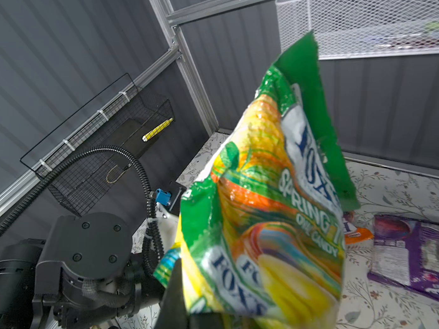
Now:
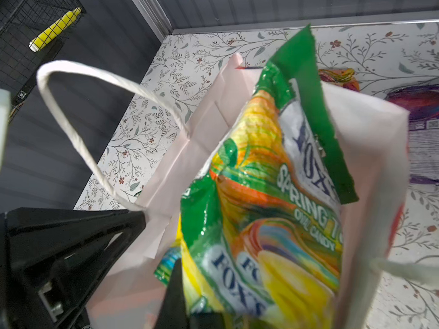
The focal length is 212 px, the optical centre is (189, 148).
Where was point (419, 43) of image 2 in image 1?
[397, 185]
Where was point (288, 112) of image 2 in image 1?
moved
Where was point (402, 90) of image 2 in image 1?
[383, 215]
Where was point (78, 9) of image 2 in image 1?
[172, 119]
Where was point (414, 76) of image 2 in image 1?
[393, 207]
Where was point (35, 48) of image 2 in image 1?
[145, 139]
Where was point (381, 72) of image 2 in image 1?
[371, 198]
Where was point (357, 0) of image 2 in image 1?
[355, 145]
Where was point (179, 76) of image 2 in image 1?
hidden
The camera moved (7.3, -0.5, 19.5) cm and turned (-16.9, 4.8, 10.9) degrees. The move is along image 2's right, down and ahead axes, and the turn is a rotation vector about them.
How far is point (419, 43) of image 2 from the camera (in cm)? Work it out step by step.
Same point in image 1: (397, 185)
Lens distortion: small, but non-square pixels can throw off triangulation
Depth by eye ≈ 35.4 cm
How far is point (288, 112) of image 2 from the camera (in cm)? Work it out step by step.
Same point in image 1: it moved, so can't triangulate
Depth by eye ≈ 10.0 cm
